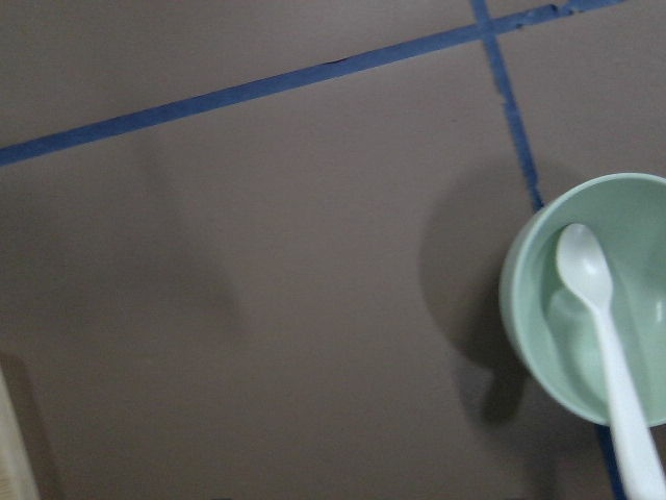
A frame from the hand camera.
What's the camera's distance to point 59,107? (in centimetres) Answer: 27.8
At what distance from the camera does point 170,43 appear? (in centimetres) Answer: 28.4
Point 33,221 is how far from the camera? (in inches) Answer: 10.9
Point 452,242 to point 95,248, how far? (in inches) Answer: 8.4
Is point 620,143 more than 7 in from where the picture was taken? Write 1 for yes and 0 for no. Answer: 1
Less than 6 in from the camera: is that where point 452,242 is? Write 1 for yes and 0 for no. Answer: 0
